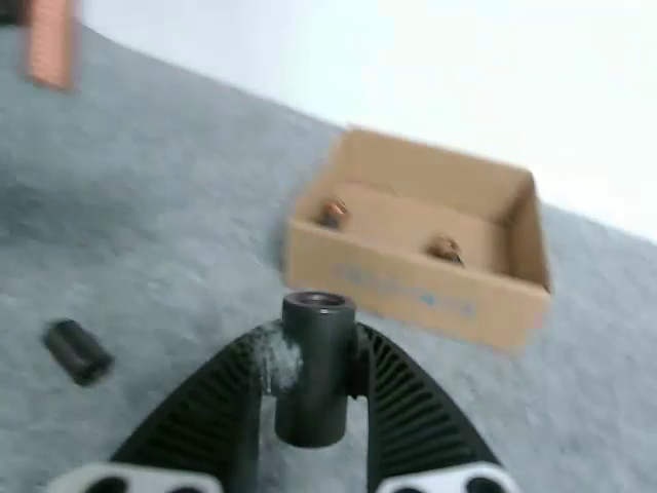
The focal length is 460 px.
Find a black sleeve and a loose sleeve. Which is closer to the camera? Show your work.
Black sleeve: at (314, 402), depth ≈ 11.7 cm
Loose sleeve: at (77, 351), depth ≈ 21.7 cm
Depths: 11.7 < 21.7
Answer: black sleeve
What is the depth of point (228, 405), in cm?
9.3
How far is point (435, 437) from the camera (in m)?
0.086
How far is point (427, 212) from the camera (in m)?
0.379
